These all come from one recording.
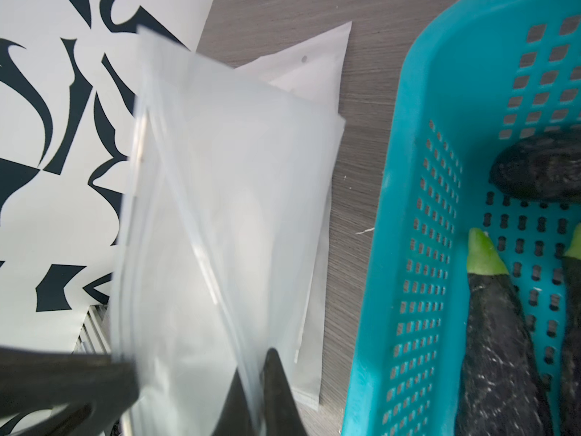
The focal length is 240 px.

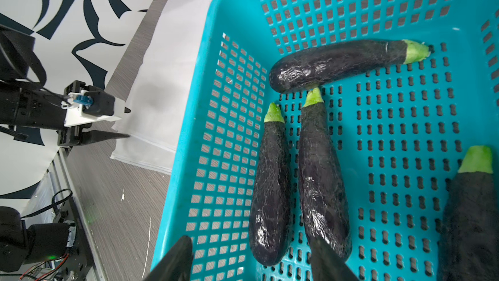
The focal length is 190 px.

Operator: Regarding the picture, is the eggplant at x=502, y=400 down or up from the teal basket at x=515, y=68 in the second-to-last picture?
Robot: down
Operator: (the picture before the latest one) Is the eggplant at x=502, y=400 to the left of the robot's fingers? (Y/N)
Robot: N.
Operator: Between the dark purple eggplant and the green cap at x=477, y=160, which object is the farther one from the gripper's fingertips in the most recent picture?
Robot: green cap
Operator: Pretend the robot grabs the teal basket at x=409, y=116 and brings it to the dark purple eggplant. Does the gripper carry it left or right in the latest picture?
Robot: left
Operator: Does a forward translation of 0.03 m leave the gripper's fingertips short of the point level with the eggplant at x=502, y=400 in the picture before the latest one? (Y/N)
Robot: N.
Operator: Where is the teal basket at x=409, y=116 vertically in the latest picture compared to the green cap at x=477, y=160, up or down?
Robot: up
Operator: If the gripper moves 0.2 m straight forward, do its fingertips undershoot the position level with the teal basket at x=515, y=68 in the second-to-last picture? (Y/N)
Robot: N.
